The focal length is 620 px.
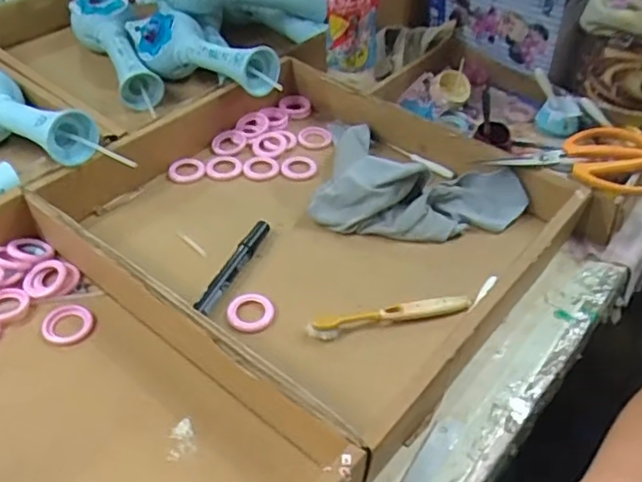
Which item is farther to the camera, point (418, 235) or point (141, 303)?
point (418, 235)

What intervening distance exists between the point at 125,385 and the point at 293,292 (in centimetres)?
15.0

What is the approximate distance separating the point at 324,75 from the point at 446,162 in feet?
0.600

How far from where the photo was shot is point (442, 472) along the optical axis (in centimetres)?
42.4

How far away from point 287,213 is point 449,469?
0.921ft

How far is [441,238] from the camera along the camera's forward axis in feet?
1.895

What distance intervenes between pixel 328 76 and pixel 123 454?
1.551 feet

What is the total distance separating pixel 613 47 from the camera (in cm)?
67.9

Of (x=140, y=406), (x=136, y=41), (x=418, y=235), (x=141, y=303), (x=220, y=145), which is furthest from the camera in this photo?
(x=136, y=41)

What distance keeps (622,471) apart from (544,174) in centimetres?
32.3

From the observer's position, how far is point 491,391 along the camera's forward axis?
470mm

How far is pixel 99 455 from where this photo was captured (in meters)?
0.417

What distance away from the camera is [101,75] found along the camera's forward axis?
0.752 metres

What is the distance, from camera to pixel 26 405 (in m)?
0.441

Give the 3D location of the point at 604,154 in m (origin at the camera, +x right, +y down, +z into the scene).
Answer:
(0.277, -0.084, 0.605)

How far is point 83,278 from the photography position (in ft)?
1.724

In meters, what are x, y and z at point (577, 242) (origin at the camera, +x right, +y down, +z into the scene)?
(0.244, 0.001, 0.591)

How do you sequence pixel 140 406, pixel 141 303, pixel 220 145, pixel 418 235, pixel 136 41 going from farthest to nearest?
pixel 136 41 → pixel 220 145 → pixel 418 235 → pixel 141 303 → pixel 140 406

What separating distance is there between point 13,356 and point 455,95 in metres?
0.564

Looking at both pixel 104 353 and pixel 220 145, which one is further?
pixel 220 145

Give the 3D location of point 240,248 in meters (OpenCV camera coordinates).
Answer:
(-0.070, 0.007, 0.540)

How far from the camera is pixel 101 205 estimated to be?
595 mm

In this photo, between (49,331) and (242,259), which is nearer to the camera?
(49,331)
